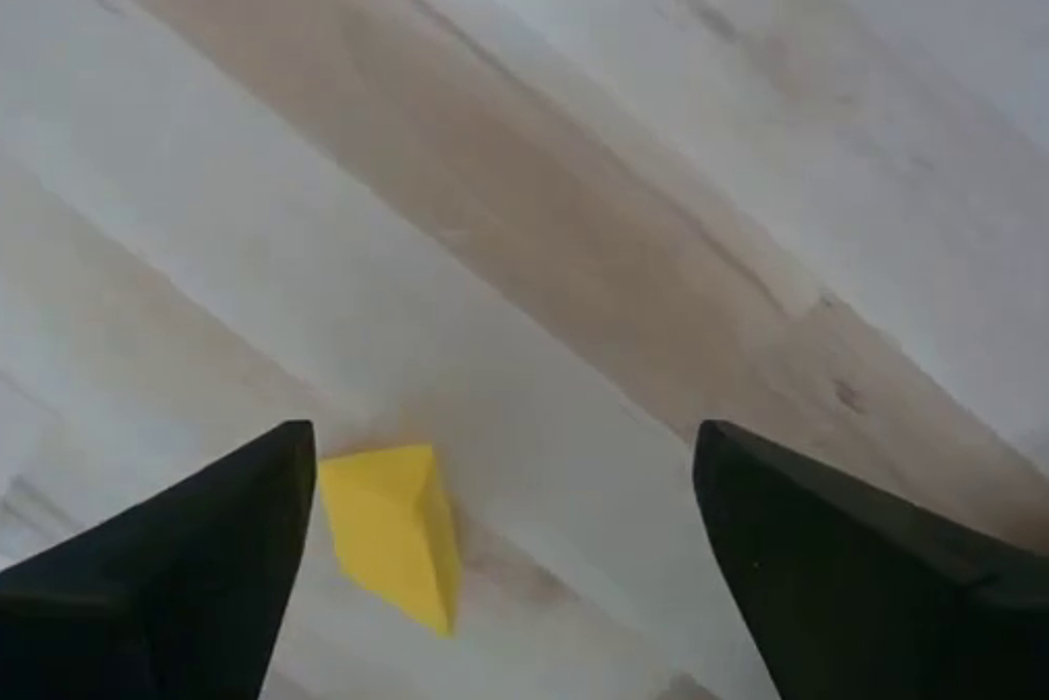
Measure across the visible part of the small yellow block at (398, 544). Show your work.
Actual size ≈ 2.6 cm
Endpoints: (340, 559), (451, 532)
Size in the image = √((451 - 340)² + (559 - 532)²) = 114 px
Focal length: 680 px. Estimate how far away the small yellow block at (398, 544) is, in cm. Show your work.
Distance from the camera = focal length · actual size / size in the image = 680 · 2.6 / 114 = 15.5 cm
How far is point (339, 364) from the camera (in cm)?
14.7
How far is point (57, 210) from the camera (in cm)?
14.3
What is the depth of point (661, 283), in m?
0.137
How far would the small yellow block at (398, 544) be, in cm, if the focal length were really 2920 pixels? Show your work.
Distance from the camera = focal length · actual size / size in the image = 2920 · 2.6 / 114 = 66.6 cm
